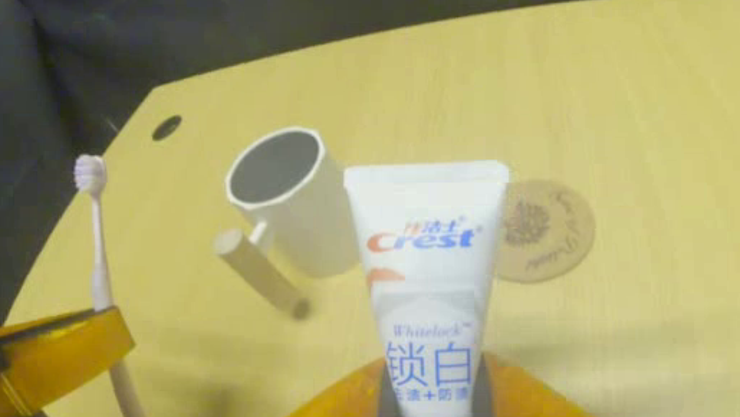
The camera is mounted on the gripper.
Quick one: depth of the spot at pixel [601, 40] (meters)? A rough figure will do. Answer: 0.46
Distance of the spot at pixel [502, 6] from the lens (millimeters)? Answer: 601
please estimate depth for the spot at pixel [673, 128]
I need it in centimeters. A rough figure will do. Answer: 33
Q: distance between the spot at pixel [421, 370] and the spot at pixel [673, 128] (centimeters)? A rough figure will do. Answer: 34
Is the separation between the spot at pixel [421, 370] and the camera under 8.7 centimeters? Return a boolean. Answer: false
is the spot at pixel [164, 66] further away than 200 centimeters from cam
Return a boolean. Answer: false
